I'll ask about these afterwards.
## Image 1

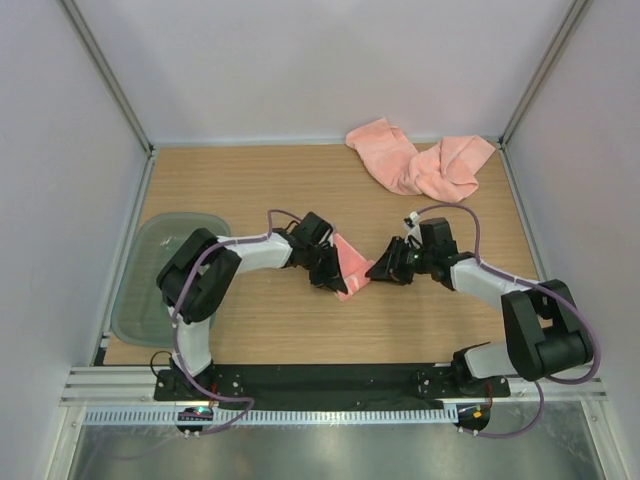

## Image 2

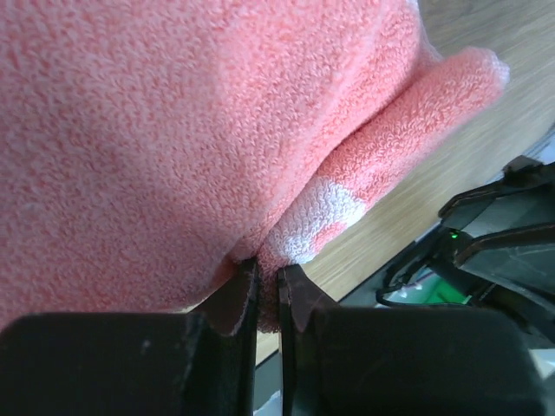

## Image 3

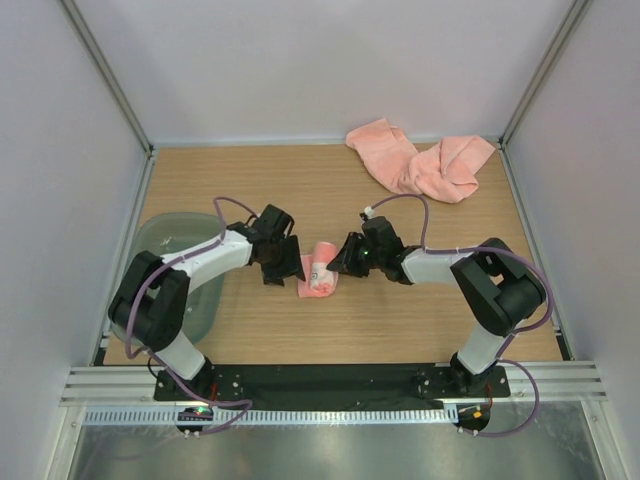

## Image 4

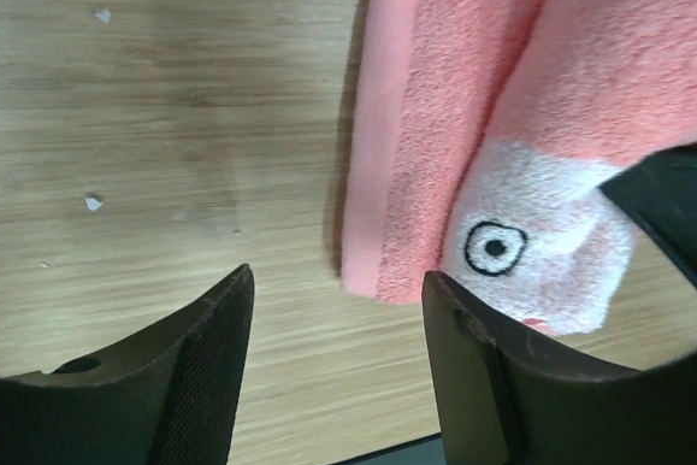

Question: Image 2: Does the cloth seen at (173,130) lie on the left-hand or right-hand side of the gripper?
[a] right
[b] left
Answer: [b] left

